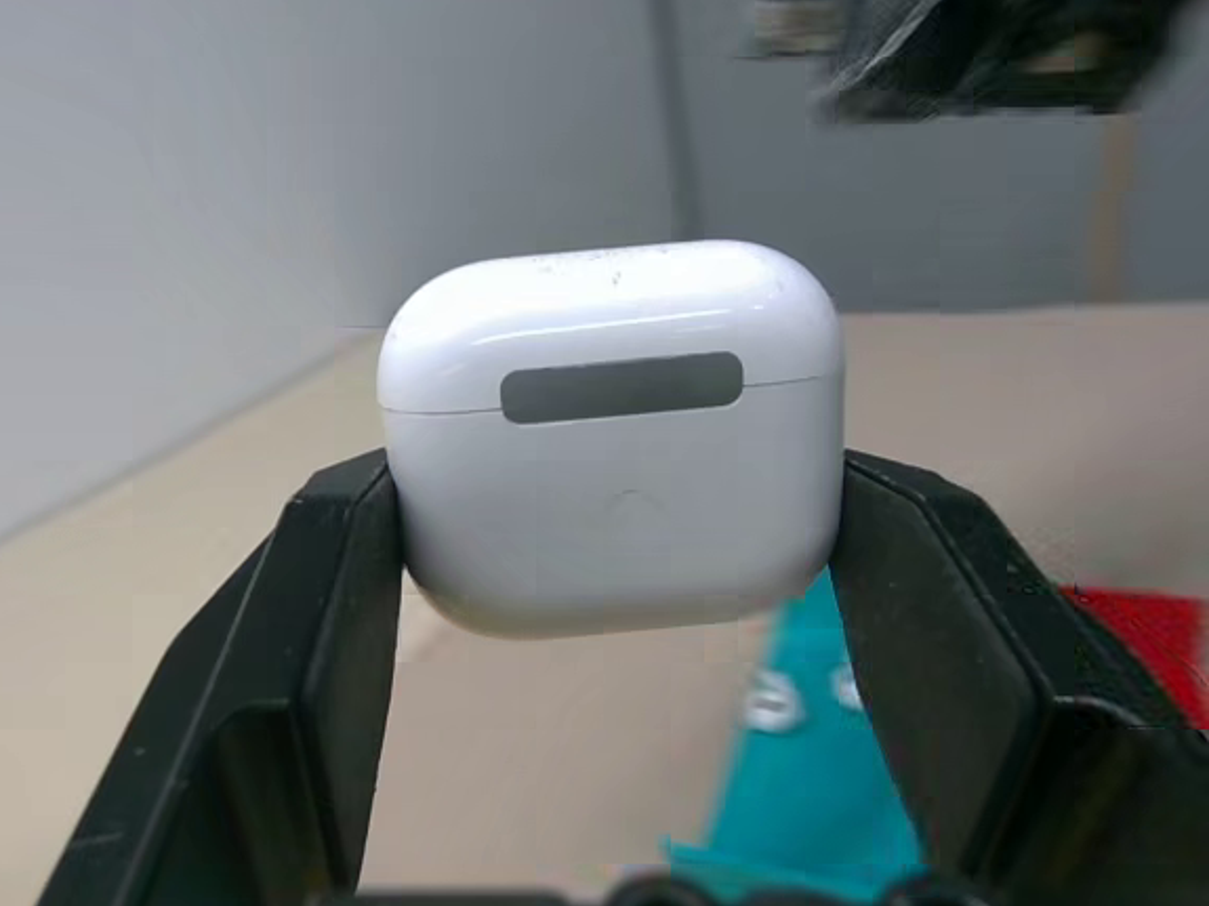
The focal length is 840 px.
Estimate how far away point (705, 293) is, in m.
0.08
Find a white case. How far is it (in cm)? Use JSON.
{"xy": [617, 421], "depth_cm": 8.4}
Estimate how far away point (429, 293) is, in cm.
8.7
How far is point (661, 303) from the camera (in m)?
0.08
